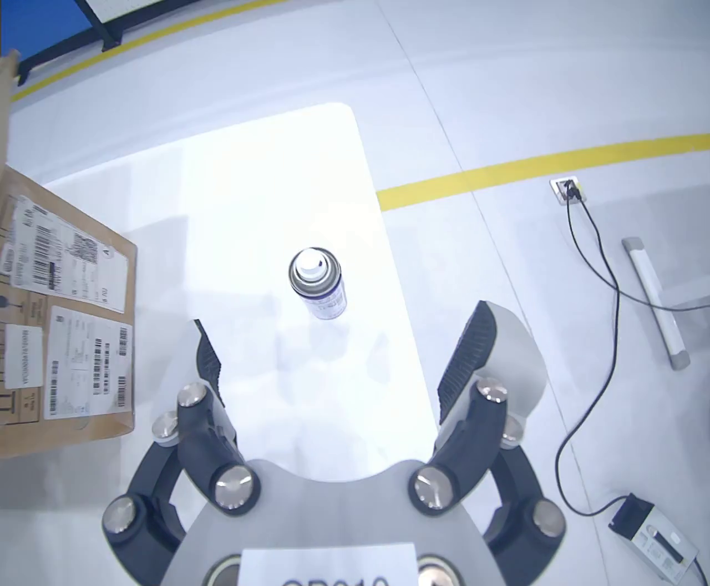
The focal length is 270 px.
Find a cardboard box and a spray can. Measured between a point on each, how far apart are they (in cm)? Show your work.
Cardboard box: at (65, 263), depth ≈ 23.9 cm
Spray can: at (314, 269), depth ≈ 20.9 cm
Difference across the image ≈ 24.5 cm
Depth difference = 23.9 - 20.9 = 3.0 cm
Straight-line distance = sqrt(difference across the image^2 + depth difference^2) = sqrt(24.5^2 + 3.0^2) = 24.7 cm
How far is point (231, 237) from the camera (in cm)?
33.8
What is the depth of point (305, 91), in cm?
121.5
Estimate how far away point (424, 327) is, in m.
0.895
